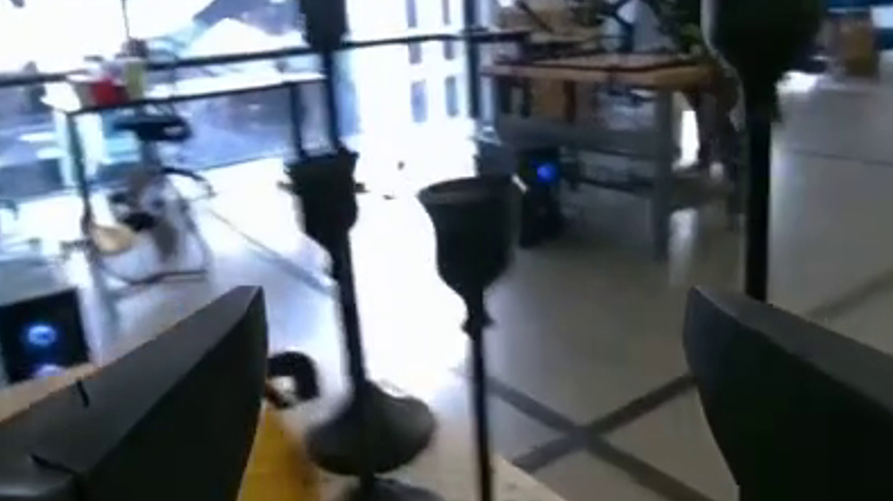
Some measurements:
the black candle stick holder at (470, 205) camera distance: 0.28 m.
